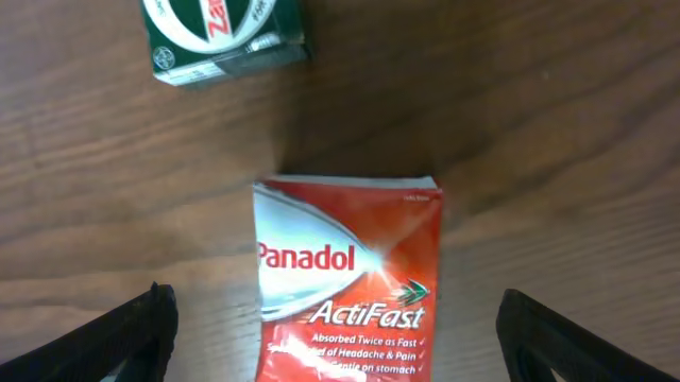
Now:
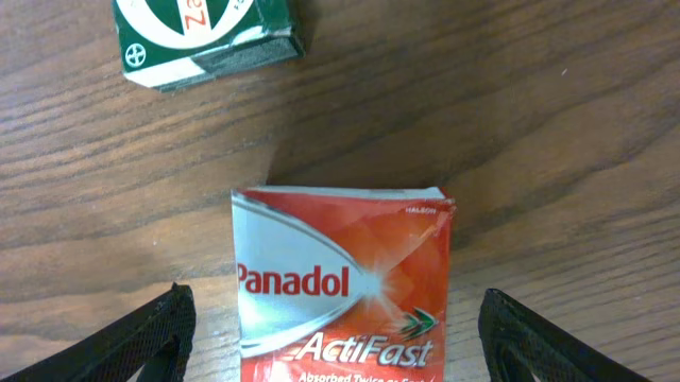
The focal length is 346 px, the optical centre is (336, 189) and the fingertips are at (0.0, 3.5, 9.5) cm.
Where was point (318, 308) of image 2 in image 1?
[328, 280]
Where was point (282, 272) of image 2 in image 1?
[297, 249]
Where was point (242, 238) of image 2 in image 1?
[263, 221]
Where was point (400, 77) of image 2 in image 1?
[398, 80]
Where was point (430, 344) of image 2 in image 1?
[423, 310]
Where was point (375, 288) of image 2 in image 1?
[377, 264]
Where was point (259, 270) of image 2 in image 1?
[278, 248]
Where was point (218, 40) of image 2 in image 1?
[239, 47]
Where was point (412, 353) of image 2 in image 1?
[407, 317]
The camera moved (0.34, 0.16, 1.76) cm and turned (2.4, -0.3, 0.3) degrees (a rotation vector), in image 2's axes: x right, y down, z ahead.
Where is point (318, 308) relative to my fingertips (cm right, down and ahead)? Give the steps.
Same point in image 1: (328, 280)
Lens distortion: small
Corrected for the turn = (328, 280) rotated by (-2.4, 0.3, -0.3) degrees = (330, 296)
Disparity in x = 330 - 318 = 12 px
Pixels from centre = 330 - 336 = -6 px
Depth = (focal length × move right - pixels from centre × move ahead) / disparity = (346 × 0.34 - (-6) × 1.76) / 12 = (117.64 - (-10.56)) / 12 = 128.2 / 12 = 10.7 cm
Right of the camera = (x - centre x) × depth / focal length = (318 - 336) × 10.7 / 346 = -0.6 cm
Down from the camera = (y - centre y) × depth / focal length = (308 - 189) × 10.7 / 346 = 3.7 cm
From the fingertips = (right, down, depth) - fingertips = (-0.6, 3.7, 10.7) - (0.0, 3.5, 9.5) = (-0.6, 0.2, 1.2) cm
Is that point where the fingertips would close? maybe
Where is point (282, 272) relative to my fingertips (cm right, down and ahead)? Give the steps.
Same point in image 1: (297, 249)
Lens distortion: small
Corrected for the turn = (297, 249) rotated by (-2.4, 0.3, -0.3) degrees = (299, 264)
Disparity in x = 299 - 282 = 17 px
Pixels from centre = 299 - 336 = -37 px
Depth = (focal length × move right - pixels from centre × move ahead) / disparity = (346 × 0.34 - (-37) × 1.76) / 17 = (117.64 - (-65.12)) / 17 = 182.76 / 17 = 10.8 cm
Right of the camera = (x - centre x) × depth / focal length = (282 - 336) × 10.8 / 346 = -1.7 cm
Down from the camera = (y - centre y) × depth / focal length = (272 - 189) × 10.8 / 346 = 2.6 cm
From the fingertips = (right, down, depth) - fingertips = (-1.7, 2.6, 10.8) - (0.0, 3.5, 9.5) = (-1.7, -0.9, 1.3) cm
Is that point where the fingertips would close? no
